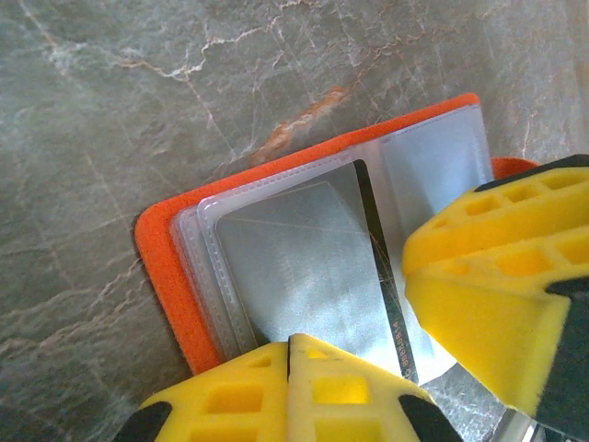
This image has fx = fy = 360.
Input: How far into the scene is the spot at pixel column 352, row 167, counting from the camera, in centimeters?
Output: 12.1
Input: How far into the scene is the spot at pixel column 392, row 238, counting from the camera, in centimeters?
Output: 12.9
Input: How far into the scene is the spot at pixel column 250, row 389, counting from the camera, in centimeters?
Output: 7.1
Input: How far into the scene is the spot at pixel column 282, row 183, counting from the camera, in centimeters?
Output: 10.2
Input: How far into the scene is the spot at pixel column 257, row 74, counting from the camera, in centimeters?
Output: 10.5
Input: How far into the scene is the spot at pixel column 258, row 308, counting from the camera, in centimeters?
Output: 9.4
